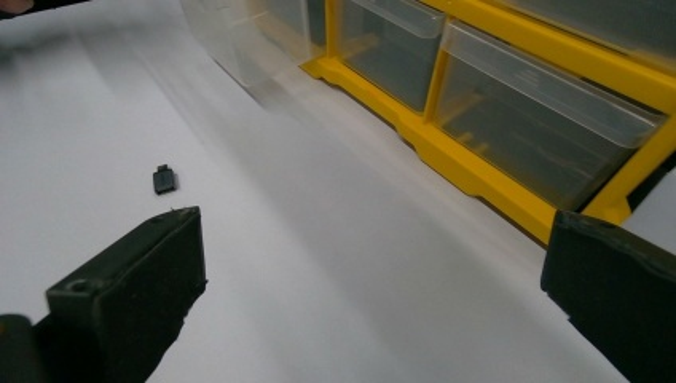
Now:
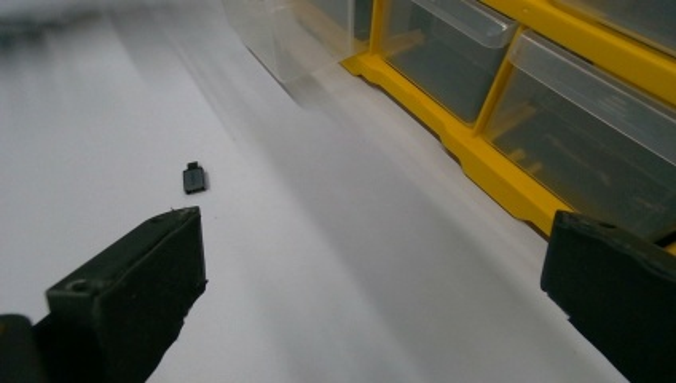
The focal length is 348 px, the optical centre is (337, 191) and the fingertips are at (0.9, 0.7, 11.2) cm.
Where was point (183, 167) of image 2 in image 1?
[153, 169]
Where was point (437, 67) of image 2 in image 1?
[388, 64]
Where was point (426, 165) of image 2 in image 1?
[384, 153]
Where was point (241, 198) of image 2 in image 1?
[210, 196]
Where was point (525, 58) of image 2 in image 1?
[455, 44]
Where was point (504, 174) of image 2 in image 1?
[455, 155]
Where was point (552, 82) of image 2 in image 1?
[479, 64]
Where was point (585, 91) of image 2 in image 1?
[505, 68]
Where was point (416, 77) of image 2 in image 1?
[371, 75]
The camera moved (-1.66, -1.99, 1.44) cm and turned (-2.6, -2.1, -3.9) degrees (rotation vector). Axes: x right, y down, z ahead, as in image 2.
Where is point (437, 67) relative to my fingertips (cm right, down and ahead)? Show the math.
Same point in image 1: (388, 64)
Lens distortion: small
Corrected for the turn = (388, 64) rotated by (2.6, 2.1, 3.9) degrees = (411, 49)
Parallax in x = 411 - 437 = -26 px
Pixels from centre = 411 - 337 = 74 px
Depth = (focal length * move right - pixels from centre * move ahead) / parallax = (348 * (-1.66) - 74 * 1.44) / (-26) = (-577.68 - 106.56) / (-26) = -684.24 / (-26) = 26.3 cm
Right of the camera = (x - centre x) * depth / focal length = (437 - 337) * 26.3 / 348 = 7.6 cm
Down from the camera = (y - centre y) * depth / focal length = (67 - 191) * 26.3 / 348 = -9.4 cm
From the fingertips = (right, down, depth) - fingertips = (7.6, -9.4, 26.3) - (0.9, 0.7, 11.2) = (6.7, -10.1, 15.1) cm
Would closing now pinch that exact spot? no
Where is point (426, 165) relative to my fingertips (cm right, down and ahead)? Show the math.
Same point in image 1: (384, 153)
Lens distortion: small
Corrected for the turn = (384, 153) rotated by (2.6, 2.1, 3.9) degrees = (400, 140)
Parallax in x = 400 - 426 = -26 px
Pixels from centre = 400 - 337 = 63 px
Depth = (focal length * move right - pixels from centre * move ahead) / parallax = (348 * (-1.66) - 63 * 1.44) / (-26) = (-577.68 - 90.72) / (-26) = -668.4 / (-26) = 25.7 cm
Right of the camera = (x - centre x) * depth / focal length = (426 - 337) * 25.7 / 348 = 6.6 cm
Down from the camera = (y - centre y) * depth / focal length = (165 - 191) * 25.7 / 348 = -1.9 cm
From the fingertips = (right, down, depth) - fingertips = (6.6, -1.9, 25.7) - (0.9, 0.7, 11.2) = (5.7, -2.6, 14.5) cm
Would closing now pinch that exact spot? no
